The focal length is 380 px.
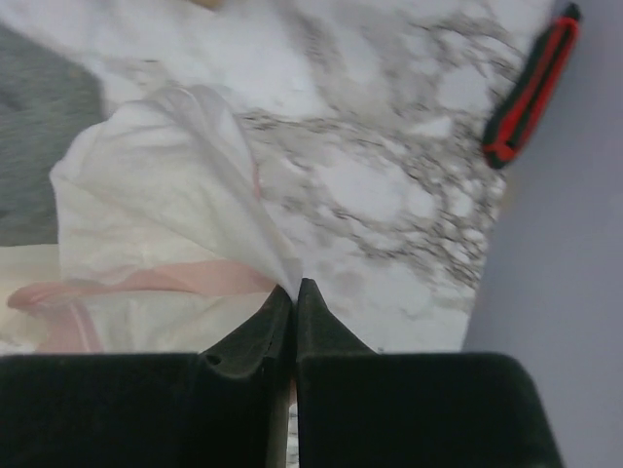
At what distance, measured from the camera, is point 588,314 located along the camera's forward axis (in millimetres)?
295

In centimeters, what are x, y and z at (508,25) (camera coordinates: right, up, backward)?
(17.1, 18.5, -33.3)

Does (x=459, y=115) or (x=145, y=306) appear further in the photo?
(x=459, y=115)

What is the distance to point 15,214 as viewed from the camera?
225mm

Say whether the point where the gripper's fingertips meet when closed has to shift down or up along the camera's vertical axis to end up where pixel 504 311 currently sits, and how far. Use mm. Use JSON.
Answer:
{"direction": "down", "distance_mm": 51}

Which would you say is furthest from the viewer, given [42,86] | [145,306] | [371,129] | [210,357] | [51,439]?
[371,129]

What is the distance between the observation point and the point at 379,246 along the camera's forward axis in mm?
317

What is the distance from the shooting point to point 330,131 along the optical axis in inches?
11.33

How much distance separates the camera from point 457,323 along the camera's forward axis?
35.9 centimetres

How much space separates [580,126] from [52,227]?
1.342ft

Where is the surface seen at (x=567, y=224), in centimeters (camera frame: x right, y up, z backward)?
(21.3, 1.0, -31.9)

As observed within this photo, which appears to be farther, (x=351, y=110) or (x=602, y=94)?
(x=602, y=94)

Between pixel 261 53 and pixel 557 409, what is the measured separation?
1.170 feet

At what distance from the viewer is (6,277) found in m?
0.228

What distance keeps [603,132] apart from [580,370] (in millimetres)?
191

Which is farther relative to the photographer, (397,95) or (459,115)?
(459,115)

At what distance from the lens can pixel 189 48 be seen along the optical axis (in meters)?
0.246

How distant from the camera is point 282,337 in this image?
0.088 metres

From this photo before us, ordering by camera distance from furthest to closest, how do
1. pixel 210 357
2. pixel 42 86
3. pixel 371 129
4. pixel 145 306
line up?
pixel 371 129, pixel 42 86, pixel 145 306, pixel 210 357

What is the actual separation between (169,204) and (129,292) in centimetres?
4.8

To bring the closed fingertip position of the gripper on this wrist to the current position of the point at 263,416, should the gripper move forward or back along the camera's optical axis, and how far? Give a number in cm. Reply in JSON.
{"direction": "back", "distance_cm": 9.6}

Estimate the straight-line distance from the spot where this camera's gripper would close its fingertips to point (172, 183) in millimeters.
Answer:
81

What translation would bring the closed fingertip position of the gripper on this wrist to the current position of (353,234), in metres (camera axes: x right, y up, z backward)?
(0.038, 0.021, -0.158)

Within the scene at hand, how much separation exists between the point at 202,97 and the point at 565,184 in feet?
0.994

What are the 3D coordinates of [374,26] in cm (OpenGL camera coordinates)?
(4.6, 15.9, -28.9)

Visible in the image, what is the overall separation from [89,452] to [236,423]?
24 mm

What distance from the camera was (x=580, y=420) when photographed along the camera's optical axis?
290 millimetres
